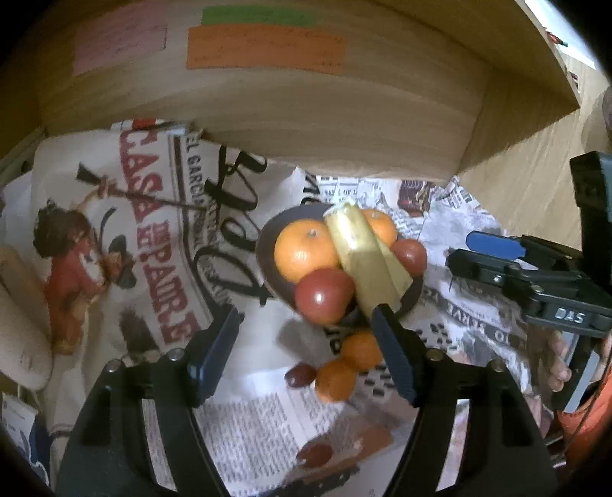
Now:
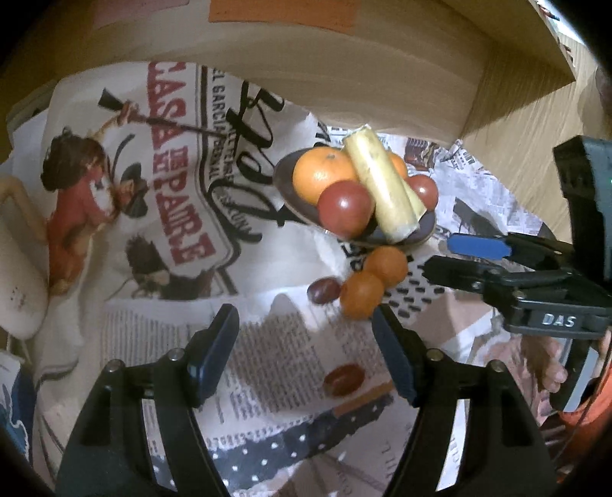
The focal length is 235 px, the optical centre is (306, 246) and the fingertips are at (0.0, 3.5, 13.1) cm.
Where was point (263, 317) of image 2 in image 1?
[245, 398]
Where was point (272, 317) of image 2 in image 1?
[253, 398]
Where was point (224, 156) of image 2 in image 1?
[207, 226]
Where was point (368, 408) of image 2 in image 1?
[335, 476]
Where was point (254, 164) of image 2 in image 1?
[239, 230]
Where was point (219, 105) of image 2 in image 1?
[196, 177]
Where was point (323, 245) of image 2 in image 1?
[303, 325]
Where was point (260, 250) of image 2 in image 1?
[243, 332]
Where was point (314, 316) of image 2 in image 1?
[291, 398]
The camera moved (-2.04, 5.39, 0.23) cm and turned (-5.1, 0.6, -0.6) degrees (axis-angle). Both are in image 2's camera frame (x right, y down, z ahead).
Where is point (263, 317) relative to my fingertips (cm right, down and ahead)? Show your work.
Same point in image 1: (245, 398)
Lens distortion: too large to triangulate
Depth ≈ 15.6 cm
Right of the camera ≈ -2.9 cm
Down from the camera ≈ 4.9 cm
Offset = (right, down, depth) − fingertips = (-2.9, 4.9, 15.6) − (0.0, 3.5, 13.1) = (-2.9, 1.4, 2.5) cm
Between the fingers? no
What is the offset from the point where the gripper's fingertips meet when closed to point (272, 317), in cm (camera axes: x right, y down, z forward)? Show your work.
Same point in image 1: (253, 398)
Lens distortion: too large to triangulate
Depth ≈ 15.7 cm
Right of the camera ≈ -2.3 cm
Down from the camera ≈ 4.9 cm
Offset = (right, down, depth) − fingertips = (-2.3, 4.9, 15.7) − (0.0, 3.5, 13.1) = (-2.3, 1.4, 2.6) cm
Between the fingers? no
